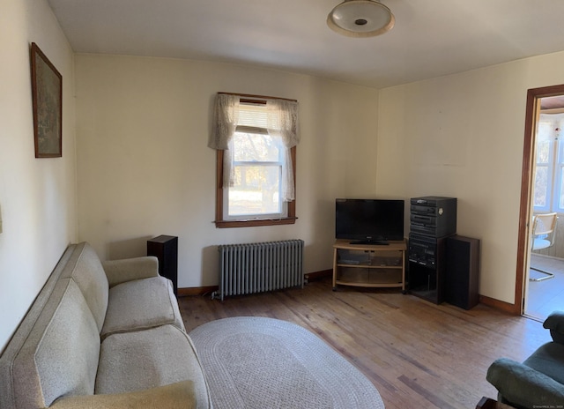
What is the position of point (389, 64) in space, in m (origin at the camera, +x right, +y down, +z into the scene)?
(1.12, -1.45, 3.59)

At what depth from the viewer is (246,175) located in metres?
3.97

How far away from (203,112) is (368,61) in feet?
5.88

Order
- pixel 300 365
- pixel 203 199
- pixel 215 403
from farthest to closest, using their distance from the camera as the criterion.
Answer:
pixel 203 199 → pixel 300 365 → pixel 215 403

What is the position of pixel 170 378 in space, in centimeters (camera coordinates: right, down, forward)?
(-53, 83, 166)

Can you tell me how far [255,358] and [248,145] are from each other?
227cm

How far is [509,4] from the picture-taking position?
224 cm

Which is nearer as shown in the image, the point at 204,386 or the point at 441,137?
the point at 204,386

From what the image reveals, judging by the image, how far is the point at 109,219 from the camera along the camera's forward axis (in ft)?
11.5

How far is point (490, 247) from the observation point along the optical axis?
365 cm

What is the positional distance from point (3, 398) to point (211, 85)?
10.5ft

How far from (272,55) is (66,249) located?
249 cm

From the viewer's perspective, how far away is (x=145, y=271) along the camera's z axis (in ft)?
9.80

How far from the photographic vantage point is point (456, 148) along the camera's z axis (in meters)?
3.88

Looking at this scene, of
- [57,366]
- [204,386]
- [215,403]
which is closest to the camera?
[57,366]

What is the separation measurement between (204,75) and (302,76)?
1.16m

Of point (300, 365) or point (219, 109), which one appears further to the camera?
point (219, 109)

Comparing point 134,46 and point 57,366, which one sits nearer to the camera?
point 57,366

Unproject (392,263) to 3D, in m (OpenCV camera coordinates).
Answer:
(1.33, 0.71, 4.16)

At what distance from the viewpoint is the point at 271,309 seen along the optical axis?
355 centimetres

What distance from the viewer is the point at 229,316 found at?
133 inches

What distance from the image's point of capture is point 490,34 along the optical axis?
8.96 feet

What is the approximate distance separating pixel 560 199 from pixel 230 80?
546 cm
